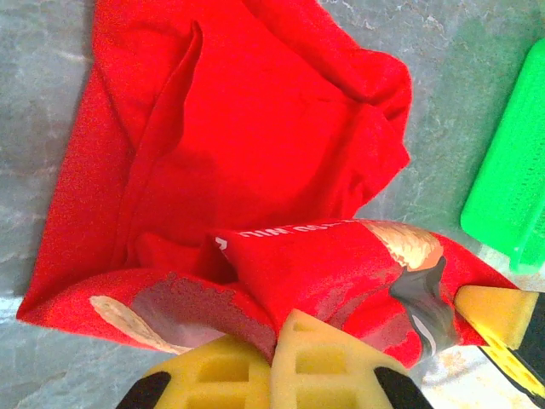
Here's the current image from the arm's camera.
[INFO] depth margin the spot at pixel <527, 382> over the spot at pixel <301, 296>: 9.2 centimetres
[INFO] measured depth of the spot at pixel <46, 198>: 16.4 centimetres
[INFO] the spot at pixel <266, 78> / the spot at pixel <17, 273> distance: 17.5 centimetres
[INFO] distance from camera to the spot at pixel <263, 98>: 21.5 centimetres
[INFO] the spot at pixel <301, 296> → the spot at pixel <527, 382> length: 17.9 centimetres
